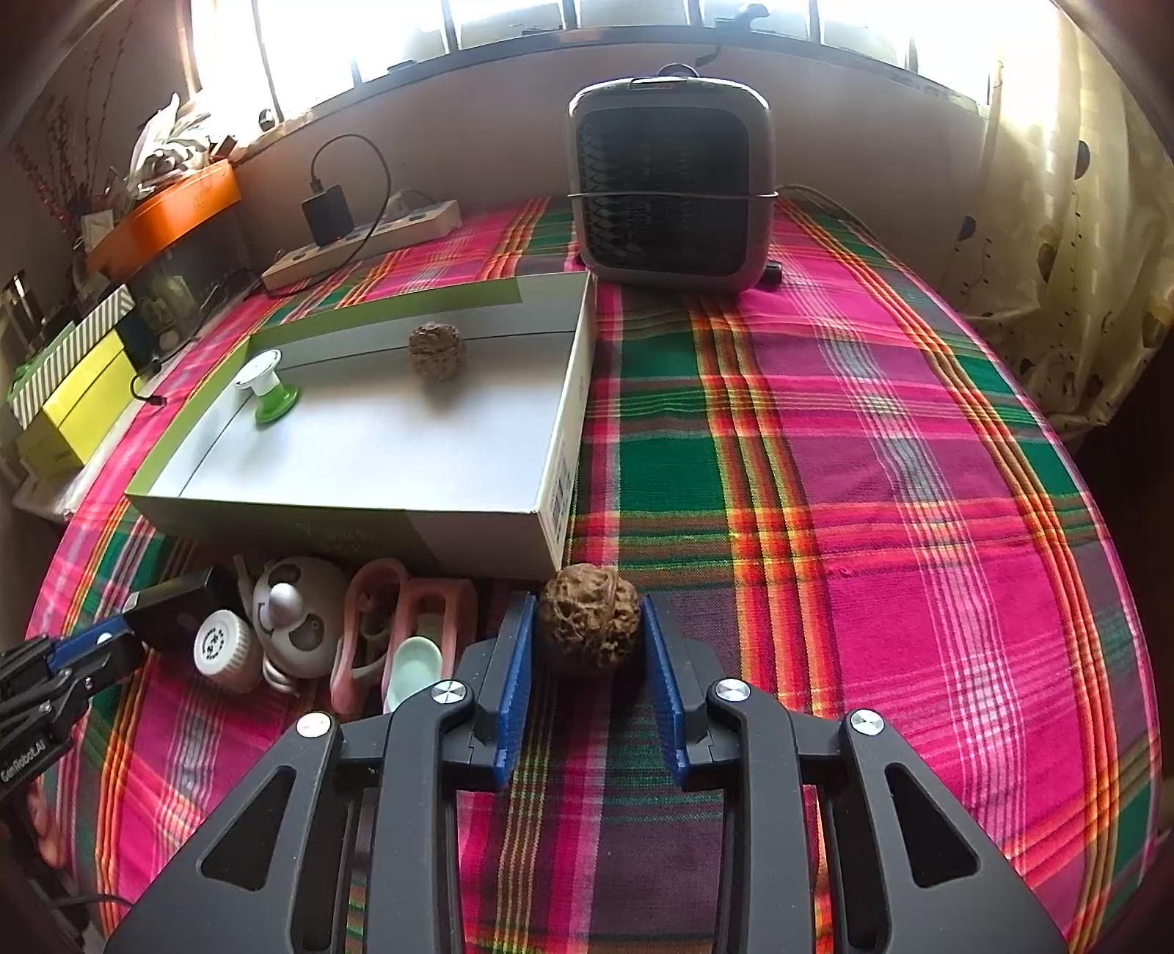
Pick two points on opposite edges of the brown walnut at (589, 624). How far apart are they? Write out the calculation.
Physical size ≈ 2.9 cm
Edge pixels: (589, 563), (589, 674)
Apparent size = 674 - 563 = 111 px
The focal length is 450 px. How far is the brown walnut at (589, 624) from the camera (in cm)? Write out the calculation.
Distance = focal length · physical size / apparent size = 450 · 2.9 / 111 = 11.8 cm
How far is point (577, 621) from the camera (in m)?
0.108
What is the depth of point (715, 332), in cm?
21.6
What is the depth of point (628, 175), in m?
0.199
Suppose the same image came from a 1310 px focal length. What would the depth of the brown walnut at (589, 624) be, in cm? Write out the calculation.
Distance = focal length · physical size / apparent size = 1310 · 2.9 / 111 = 34.2 cm
